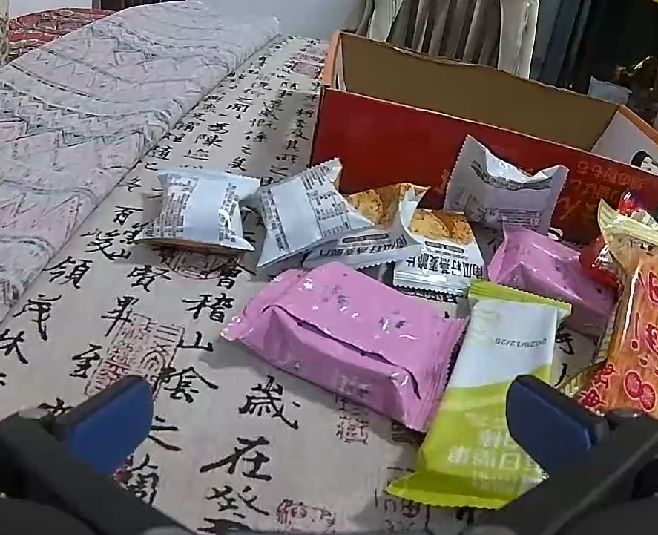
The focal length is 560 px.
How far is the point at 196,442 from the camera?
0.197 meters

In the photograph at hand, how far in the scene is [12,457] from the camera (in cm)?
8.0

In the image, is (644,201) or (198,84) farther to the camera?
(198,84)

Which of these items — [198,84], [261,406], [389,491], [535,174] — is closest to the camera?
[389,491]

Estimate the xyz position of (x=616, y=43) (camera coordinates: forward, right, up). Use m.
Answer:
(3.212, 1.979, 1.518)

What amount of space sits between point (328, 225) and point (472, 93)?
34.6 centimetres

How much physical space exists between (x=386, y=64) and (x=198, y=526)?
1.600ft

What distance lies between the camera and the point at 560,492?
7.2 cm

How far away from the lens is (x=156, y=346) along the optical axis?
232mm

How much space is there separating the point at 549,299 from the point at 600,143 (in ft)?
1.187

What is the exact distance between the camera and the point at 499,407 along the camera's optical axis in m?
0.208

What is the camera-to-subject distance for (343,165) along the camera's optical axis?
0.367 metres

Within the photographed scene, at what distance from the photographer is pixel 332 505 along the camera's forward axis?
185 millimetres

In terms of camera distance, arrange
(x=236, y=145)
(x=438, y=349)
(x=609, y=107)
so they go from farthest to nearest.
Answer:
(x=609, y=107)
(x=236, y=145)
(x=438, y=349)

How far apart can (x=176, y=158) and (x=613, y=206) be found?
0.321 metres

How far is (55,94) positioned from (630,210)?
18.56 inches

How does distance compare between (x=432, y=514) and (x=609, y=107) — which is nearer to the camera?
(x=432, y=514)

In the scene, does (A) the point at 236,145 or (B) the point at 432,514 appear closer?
(B) the point at 432,514

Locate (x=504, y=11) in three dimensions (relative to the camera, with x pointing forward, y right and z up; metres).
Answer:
(1.407, 0.503, 0.726)

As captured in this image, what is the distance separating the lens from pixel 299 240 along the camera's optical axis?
0.284m

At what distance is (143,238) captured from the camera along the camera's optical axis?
0.278m

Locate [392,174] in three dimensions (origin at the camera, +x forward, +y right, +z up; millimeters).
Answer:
(368, 43, 62)

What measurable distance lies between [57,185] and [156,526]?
11.60 inches
